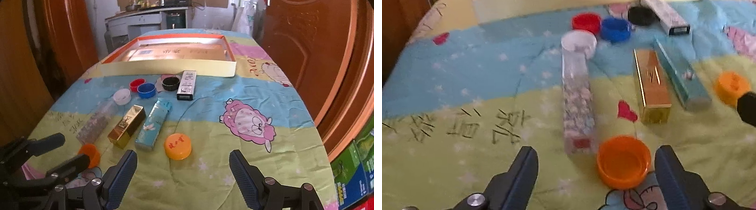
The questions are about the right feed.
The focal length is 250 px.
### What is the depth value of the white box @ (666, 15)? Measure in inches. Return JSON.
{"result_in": 9.8}

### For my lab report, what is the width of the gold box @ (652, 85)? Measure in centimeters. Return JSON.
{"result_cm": 2.1}

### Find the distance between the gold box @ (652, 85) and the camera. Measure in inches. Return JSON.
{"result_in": 6.4}

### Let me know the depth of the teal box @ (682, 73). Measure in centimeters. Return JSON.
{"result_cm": 18.2}

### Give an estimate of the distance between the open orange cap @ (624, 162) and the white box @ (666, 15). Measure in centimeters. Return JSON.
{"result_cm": 17.5}

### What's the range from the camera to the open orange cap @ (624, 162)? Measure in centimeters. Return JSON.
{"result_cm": 13.4}

